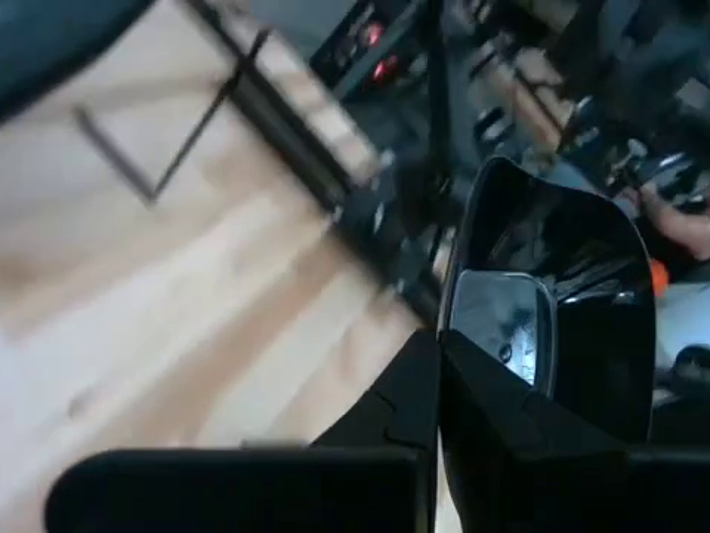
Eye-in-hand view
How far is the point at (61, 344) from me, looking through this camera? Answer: 32 cm
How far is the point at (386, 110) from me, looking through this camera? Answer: 234 cm
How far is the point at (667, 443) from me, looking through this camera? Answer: 48 cm
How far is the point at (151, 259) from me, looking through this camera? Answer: 38 cm
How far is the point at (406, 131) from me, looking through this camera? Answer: 236 cm
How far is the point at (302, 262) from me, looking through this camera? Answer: 49 cm
